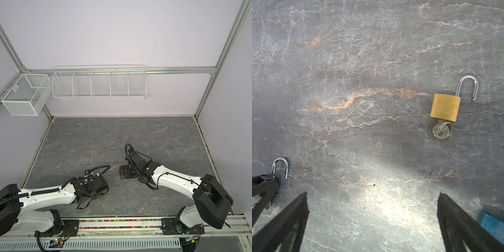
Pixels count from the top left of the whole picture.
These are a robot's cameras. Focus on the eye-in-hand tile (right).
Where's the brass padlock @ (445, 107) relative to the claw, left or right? Right.
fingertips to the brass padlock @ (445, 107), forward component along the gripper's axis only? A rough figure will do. 7 cm.
